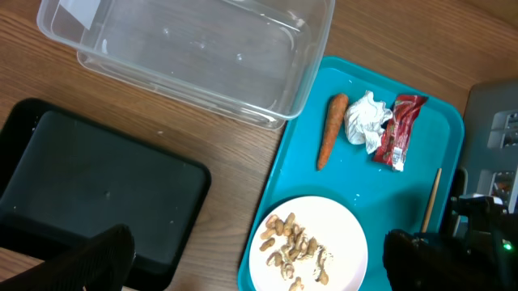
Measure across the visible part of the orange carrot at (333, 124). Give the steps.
Real size ≈ 12.1 cm
Opposite edges: (322, 168), (341, 94)
Size in the image = √((341 − 322)² + (168 − 94)²) = 76 px
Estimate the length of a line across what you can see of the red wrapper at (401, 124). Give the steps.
Real size ≈ 12.3 cm
Opposite edges: (388, 164), (411, 95)
Size in the image = √((411 − 388)² + (164 − 95)²) = 73 px
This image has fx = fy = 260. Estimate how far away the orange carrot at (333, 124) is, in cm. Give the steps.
Depth = focal length × real size ÷ size in the image = 260 × 12.1 ÷ 76 = 41.4 cm
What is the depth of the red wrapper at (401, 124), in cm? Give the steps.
Depth = focal length × real size ÷ size in the image = 260 × 12.3 ÷ 73 = 43.8 cm
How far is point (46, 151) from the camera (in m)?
0.367
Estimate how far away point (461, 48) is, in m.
0.484
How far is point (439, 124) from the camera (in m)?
0.466
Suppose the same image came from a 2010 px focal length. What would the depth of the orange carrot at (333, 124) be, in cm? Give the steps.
Depth = focal length × real size ÷ size in the image = 2010 × 12.1 ÷ 76 = 320.0 cm
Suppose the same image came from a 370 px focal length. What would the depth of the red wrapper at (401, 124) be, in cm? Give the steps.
Depth = focal length × real size ÷ size in the image = 370 × 12.3 ÷ 73 = 62.3 cm
